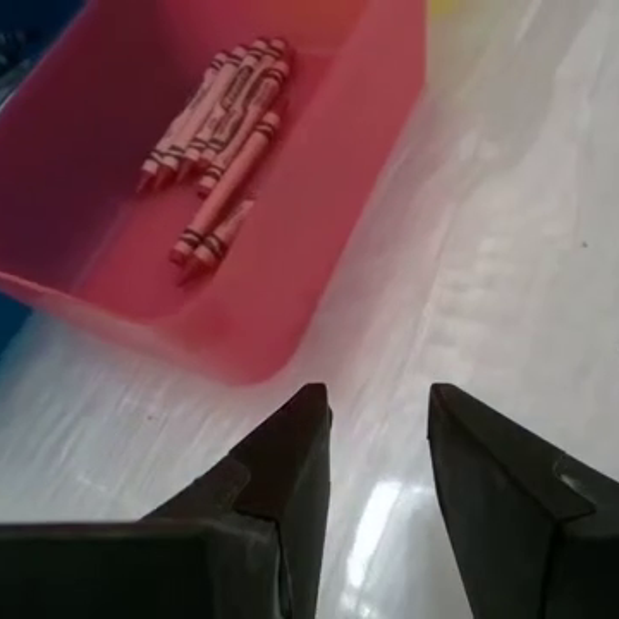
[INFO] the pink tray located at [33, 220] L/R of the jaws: Left
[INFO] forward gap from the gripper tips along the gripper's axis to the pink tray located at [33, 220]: 12.1 cm
